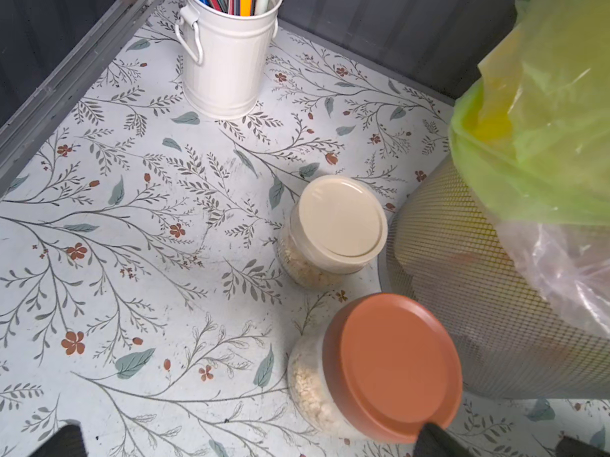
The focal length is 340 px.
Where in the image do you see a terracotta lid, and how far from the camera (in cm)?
(387,366), 20.4 cm

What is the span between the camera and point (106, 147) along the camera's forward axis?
322 millimetres

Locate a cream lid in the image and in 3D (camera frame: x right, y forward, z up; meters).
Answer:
[336,221], at (0.023, 0.285, 0.005)

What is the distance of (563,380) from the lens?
0.866 ft

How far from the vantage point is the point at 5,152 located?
0.954 feet

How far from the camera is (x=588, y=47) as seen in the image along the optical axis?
15.7 cm

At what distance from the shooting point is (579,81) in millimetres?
156

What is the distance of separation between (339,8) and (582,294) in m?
0.47

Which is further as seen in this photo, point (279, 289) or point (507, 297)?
point (279, 289)

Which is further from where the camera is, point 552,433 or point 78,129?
point 552,433

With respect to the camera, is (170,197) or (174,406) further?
(170,197)

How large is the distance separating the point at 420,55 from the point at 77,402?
584mm

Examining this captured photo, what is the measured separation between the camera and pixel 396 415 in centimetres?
19.3

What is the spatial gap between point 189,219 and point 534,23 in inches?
10.71

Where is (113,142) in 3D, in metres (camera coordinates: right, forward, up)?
(-0.200, 0.327, 0.084)

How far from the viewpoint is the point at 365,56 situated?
0.56 meters

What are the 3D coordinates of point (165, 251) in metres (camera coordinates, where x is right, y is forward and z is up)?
(-0.131, 0.297, -0.020)

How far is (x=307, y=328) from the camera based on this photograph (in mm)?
313

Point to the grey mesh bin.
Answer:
[495, 313]

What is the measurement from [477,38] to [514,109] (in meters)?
0.41
